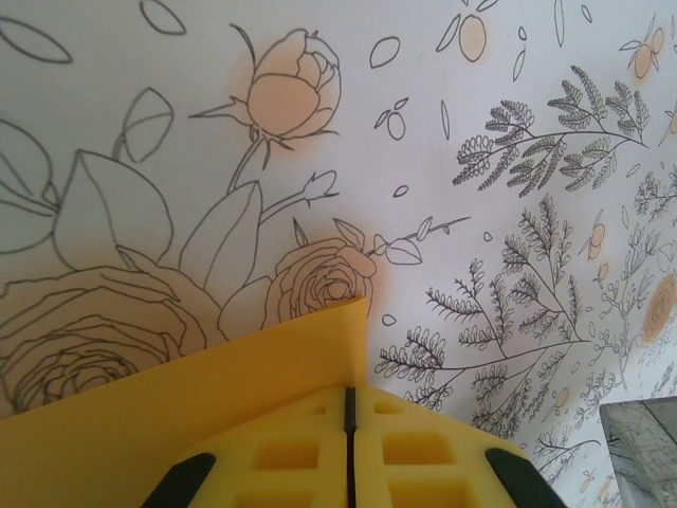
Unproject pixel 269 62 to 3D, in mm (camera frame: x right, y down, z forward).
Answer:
(-12, -31, 65)

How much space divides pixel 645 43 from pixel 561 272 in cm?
8.1

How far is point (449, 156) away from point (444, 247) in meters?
0.022

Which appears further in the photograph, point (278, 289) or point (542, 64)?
point (542, 64)

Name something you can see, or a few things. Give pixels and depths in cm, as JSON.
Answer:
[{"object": "sheet", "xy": [212, 391], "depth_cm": 7.4}]

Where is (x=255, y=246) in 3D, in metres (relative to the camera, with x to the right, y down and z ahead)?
(-0.015, -0.002, 0.072)

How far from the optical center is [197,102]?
0.199ft

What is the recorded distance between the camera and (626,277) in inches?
7.04

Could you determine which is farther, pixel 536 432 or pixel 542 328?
pixel 536 432

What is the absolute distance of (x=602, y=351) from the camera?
18.4cm

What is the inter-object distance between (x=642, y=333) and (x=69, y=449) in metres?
0.249

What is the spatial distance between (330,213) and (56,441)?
0.057 m

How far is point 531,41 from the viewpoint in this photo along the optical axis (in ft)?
0.334

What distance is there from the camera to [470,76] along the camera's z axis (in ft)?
0.303

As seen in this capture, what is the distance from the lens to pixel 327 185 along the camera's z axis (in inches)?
3.06

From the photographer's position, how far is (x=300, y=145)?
0.072 metres

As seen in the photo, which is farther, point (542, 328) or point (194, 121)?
point (542, 328)

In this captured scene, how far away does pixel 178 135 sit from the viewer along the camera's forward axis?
0.060 m
